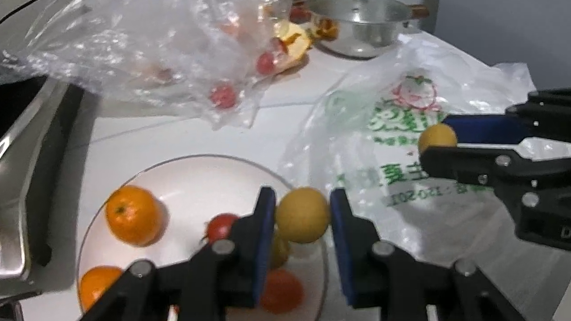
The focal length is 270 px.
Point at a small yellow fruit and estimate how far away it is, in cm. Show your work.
Position in the image: (303, 210)
Endpoints: (297, 188), (308, 243)
Size in pixels = sqrt((308 - 297)^2 + (243 - 188)^2) = 56 px
True size: about 2.5 cm
Distance from the camera = focal length * true size / size in pixels = 270 * 2.5 / 56 = 12.1 cm
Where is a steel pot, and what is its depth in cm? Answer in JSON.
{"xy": [360, 24], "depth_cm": 34.4}
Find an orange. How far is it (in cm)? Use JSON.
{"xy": [135, 218], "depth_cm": 15.5}
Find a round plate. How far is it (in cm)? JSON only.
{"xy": [202, 187], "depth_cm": 20.6}
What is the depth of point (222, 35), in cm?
27.4
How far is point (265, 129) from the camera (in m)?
0.28
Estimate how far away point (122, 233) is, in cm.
15.0
